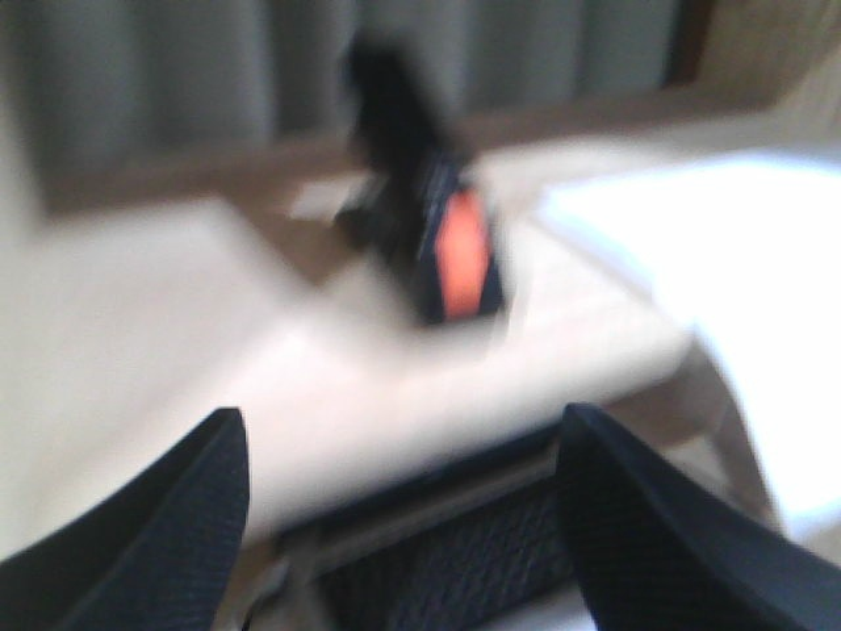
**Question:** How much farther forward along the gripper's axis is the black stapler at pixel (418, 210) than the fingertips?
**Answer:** around 16.2 cm

